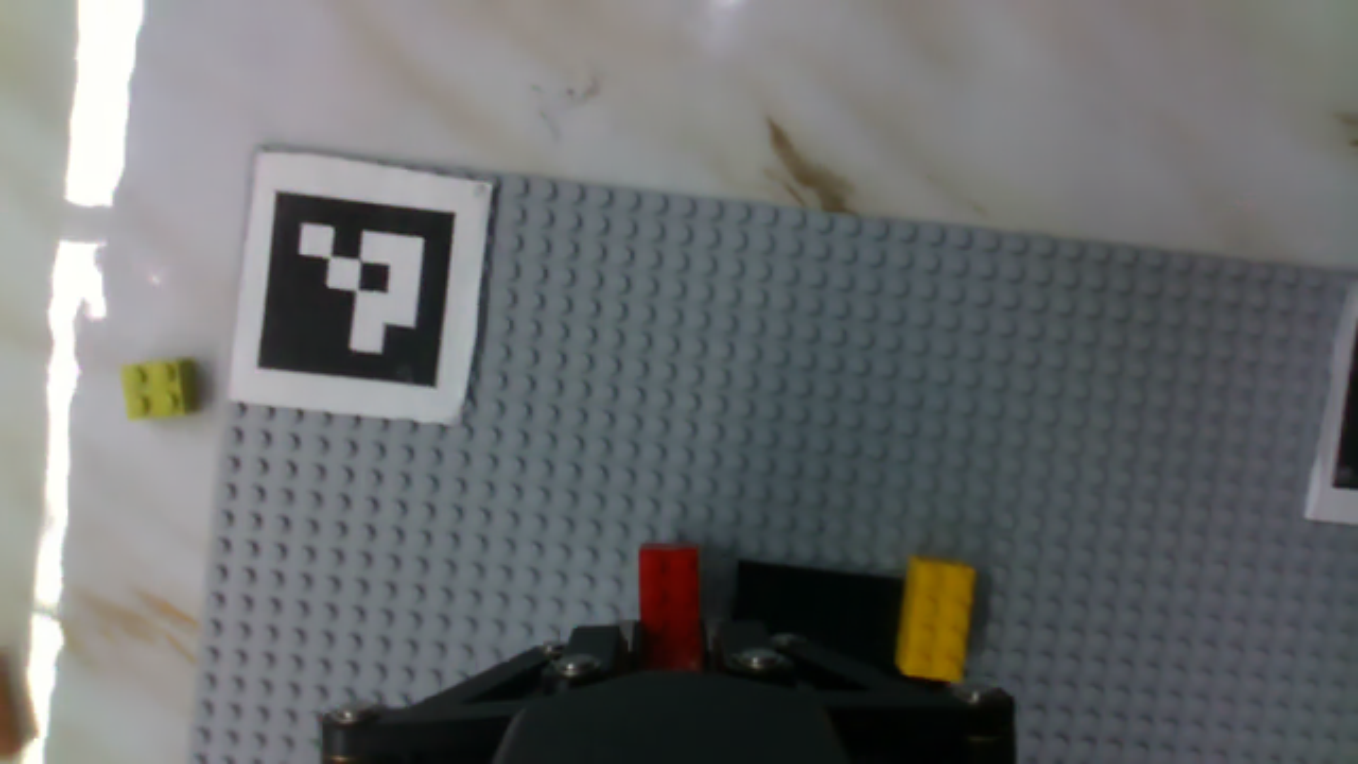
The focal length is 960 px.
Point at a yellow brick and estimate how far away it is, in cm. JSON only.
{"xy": [941, 582], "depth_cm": 26.6}
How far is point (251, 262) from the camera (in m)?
0.273
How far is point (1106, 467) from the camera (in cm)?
27.9
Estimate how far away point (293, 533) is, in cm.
27.6
